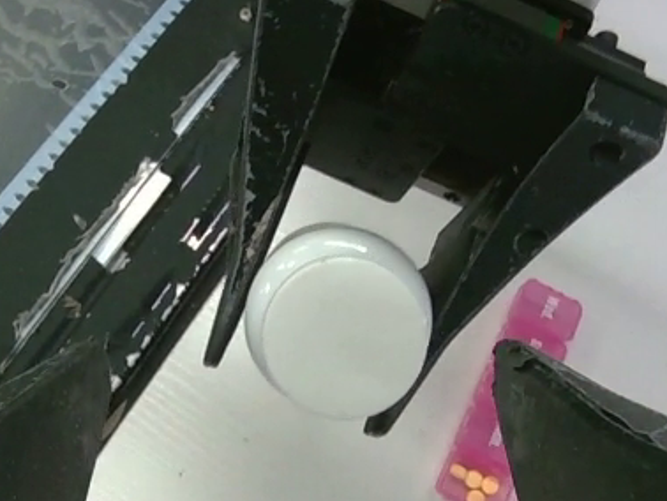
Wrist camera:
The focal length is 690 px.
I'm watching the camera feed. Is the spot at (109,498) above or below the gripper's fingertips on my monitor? In the photo, the spot at (109,498) is below the gripper's fingertips.
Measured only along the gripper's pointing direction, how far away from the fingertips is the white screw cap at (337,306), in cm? 1.4 cm.
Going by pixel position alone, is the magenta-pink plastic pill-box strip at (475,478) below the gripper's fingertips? Yes.
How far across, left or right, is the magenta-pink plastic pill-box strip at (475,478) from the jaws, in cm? 9.8 cm to the right, roughly.
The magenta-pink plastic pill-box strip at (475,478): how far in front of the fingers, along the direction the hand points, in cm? Approx. 7.7 cm.
